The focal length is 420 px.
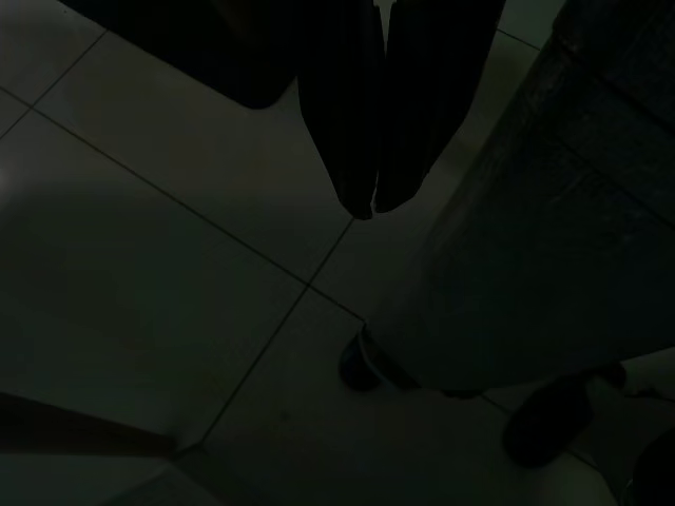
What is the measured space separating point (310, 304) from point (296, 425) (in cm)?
16.1

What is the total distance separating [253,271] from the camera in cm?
60.8

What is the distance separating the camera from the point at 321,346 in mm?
575

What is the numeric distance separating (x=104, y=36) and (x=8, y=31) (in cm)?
18.5

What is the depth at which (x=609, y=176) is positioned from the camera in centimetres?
9.2

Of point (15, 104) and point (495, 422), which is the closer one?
point (495, 422)

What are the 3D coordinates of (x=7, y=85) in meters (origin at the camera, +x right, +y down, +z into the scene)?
(-0.603, -0.322, 0.752)

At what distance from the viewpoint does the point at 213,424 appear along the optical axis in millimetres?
549

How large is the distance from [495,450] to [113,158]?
71.9cm

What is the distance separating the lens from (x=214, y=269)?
613 millimetres

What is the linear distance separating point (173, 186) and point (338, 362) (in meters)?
0.37

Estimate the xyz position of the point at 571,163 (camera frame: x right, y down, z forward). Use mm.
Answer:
(52, -22, 94)

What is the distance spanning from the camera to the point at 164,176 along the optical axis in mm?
662

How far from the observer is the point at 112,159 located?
2.288ft

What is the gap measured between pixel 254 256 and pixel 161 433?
0.26 meters

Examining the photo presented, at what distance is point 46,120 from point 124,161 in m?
0.20

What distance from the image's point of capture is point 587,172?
0.09 metres

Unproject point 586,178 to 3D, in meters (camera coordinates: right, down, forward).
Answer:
(0.056, -0.019, 0.095)

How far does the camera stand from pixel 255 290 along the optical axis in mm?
600
